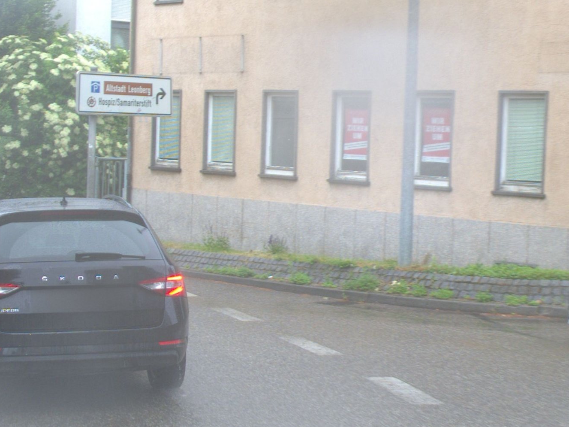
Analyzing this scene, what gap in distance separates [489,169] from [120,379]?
1324 cm

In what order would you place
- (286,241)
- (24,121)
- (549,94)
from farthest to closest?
(24,121) → (286,241) → (549,94)

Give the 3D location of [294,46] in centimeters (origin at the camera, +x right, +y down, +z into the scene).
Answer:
(17, -290, 2566)

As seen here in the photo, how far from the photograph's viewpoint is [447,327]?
15.8 m

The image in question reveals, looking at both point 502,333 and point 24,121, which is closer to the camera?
point 502,333

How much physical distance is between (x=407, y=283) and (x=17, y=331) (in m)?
9.51

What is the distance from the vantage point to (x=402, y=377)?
1212cm

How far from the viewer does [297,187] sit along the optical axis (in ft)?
84.1

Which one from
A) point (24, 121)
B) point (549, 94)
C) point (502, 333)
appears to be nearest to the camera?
point (502, 333)

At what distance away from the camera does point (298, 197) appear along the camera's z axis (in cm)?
2564

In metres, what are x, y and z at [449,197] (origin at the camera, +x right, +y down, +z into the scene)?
(2.57, -0.25, 22.89)

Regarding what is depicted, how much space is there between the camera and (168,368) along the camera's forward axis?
976cm

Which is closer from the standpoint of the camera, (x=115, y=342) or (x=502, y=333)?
(x=115, y=342)

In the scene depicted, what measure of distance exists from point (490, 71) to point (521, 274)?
5.39 m

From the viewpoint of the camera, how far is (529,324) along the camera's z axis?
16.9 metres

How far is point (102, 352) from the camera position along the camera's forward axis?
965cm

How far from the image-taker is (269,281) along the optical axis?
20336 millimetres

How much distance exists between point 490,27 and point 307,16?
13.7ft

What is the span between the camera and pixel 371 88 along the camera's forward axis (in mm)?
24190

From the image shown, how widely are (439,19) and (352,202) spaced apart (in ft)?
11.5

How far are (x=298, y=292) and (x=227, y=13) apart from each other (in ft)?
28.4

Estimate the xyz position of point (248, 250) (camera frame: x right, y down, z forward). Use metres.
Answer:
(-0.57, 0.58, 22.95)

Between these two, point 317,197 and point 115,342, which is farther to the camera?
point 317,197
